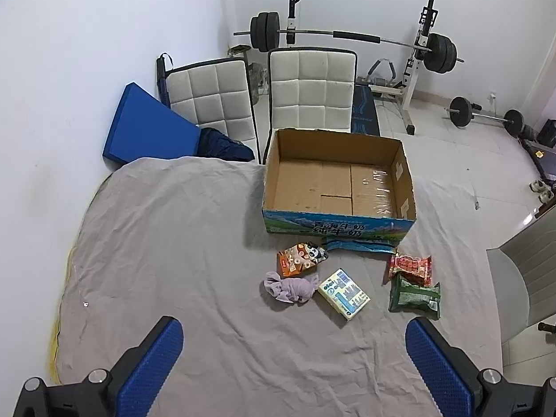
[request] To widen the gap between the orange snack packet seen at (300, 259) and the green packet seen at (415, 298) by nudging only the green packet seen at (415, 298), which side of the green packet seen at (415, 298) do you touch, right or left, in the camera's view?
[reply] left
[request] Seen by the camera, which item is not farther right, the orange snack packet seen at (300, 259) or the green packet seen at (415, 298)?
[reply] the orange snack packet
